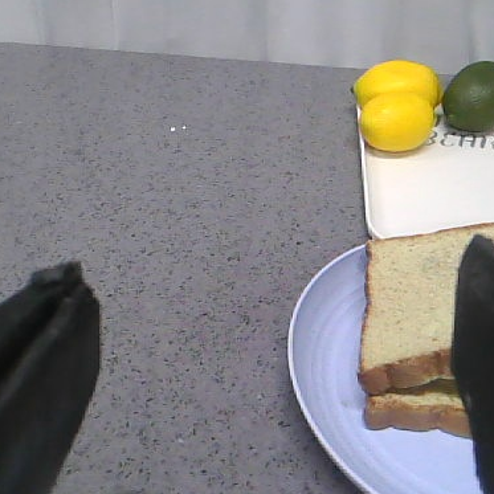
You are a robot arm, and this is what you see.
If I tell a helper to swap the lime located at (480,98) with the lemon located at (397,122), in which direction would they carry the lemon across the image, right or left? Right
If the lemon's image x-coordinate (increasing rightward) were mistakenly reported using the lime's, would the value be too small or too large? Too large
